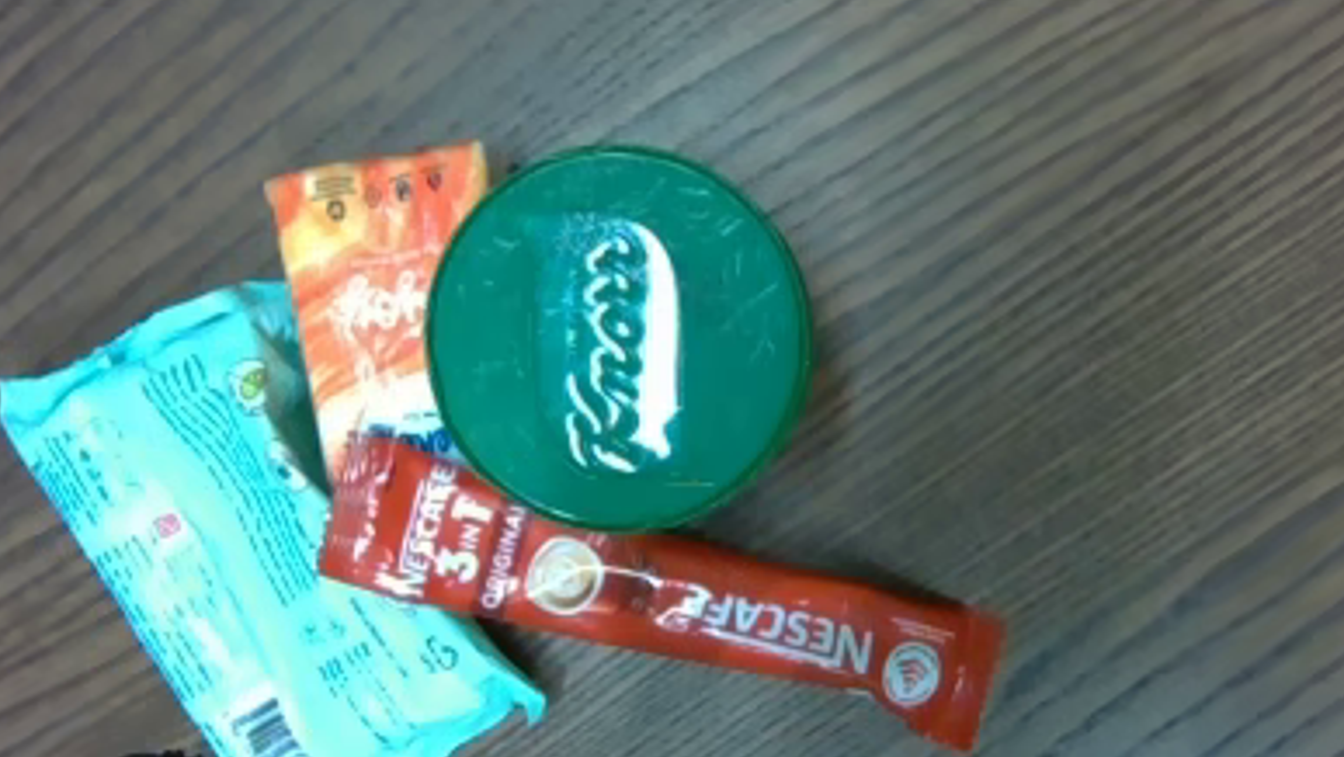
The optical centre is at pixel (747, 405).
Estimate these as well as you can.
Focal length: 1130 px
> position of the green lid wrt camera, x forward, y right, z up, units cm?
(19.0, -2.1, 1.6)
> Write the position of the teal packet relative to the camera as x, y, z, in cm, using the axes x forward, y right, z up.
(26.0, -9.5, -6.5)
